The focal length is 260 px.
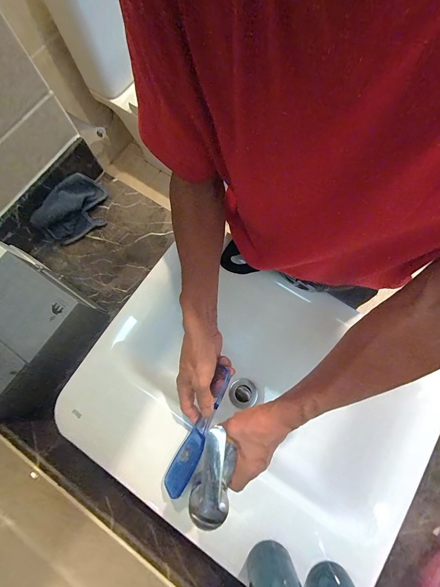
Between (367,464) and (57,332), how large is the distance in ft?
1.840

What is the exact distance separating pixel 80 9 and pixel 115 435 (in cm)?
117.9

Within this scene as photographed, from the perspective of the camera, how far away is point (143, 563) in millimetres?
371

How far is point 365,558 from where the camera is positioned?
14.39 inches

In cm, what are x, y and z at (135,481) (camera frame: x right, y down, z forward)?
(-12.9, 28.7, 40.2)

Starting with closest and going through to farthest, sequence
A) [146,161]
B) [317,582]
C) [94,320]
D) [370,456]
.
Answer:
[317,582] < [370,456] < [94,320] < [146,161]

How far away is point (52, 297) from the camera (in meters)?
0.442

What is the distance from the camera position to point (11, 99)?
421mm

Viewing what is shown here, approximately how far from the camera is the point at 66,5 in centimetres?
77.3

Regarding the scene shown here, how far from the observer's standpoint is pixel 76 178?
1.903ft

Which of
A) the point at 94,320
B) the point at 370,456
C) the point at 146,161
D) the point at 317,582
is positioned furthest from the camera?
the point at 146,161

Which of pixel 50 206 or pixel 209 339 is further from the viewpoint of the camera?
pixel 50 206

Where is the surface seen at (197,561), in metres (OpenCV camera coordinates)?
(-0.034, 0.408, 0.400)

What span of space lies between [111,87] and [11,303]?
888mm

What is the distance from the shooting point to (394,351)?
0.819ft

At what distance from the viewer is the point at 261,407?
1.126 feet

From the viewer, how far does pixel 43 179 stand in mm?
529

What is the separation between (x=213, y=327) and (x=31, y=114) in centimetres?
48.6

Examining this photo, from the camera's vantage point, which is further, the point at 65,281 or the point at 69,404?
the point at 65,281

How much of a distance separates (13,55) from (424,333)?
65.3cm

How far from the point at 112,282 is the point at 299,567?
1.891 feet

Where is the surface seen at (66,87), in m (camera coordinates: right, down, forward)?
(-0.540, -0.724, 0.926)
